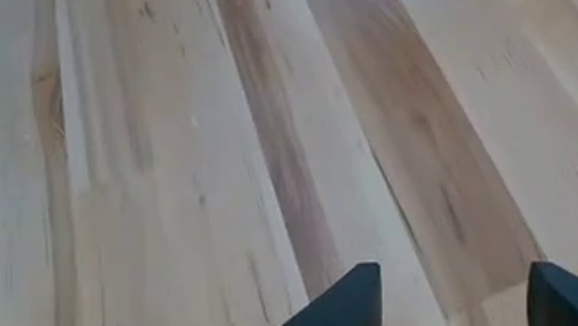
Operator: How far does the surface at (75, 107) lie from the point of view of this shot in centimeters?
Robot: ~31.6 cm
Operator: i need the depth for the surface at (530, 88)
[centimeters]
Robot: ~23.9 cm
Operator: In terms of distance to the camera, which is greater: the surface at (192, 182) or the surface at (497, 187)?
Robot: the surface at (192, 182)
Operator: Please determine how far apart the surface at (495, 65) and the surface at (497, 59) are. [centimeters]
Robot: ~0.3 cm
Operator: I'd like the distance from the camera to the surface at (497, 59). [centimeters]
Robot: ~25.3 cm
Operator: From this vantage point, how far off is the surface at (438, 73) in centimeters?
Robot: ~25.9 cm
